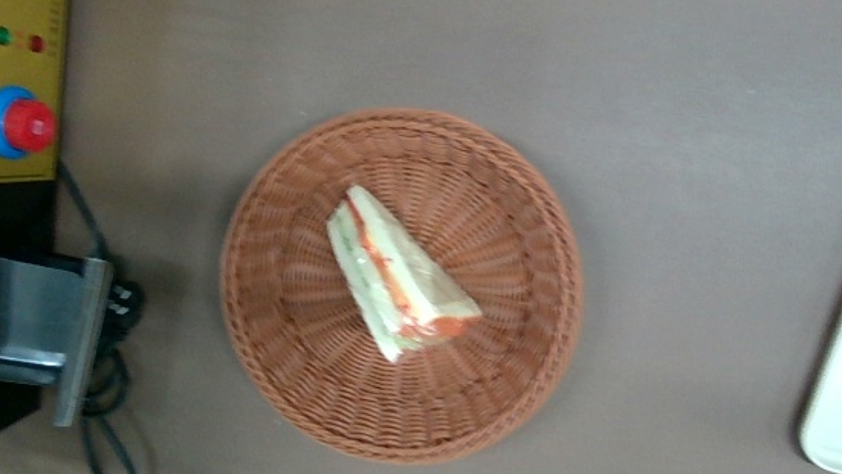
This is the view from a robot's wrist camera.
Find a sandwich. Give the pixel, then the depth in centimetres. Answer absent if you can't see it.
(x=395, y=280), 42.1 centimetres
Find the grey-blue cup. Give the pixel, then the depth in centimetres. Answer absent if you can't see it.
absent
What does the round reddish-brown basket @ (x=254, y=321) measure across? (Unit: centimetres)
Answer absent if you can't see it.
28.9
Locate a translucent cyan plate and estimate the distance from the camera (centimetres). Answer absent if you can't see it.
absent
Depth reading at the yellow control box @ (x=17, y=45)? (Unit: centimetres)
Answer absent if you can't see it.
46.2
